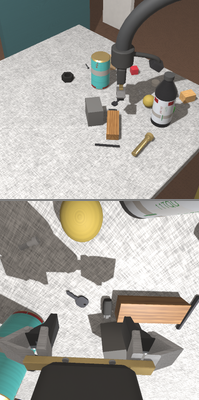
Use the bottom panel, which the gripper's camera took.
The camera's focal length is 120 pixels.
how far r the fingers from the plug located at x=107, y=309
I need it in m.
I'd put it at 0.065m.
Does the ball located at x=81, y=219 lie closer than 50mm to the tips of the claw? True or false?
False.
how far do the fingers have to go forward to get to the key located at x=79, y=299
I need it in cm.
The key located at x=79, y=299 is 6.3cm ahead.
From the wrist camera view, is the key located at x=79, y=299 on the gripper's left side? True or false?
True.
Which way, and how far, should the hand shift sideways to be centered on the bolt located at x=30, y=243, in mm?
75mm left, approximately.
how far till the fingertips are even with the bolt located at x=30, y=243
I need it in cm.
Looks like 5.8cm.
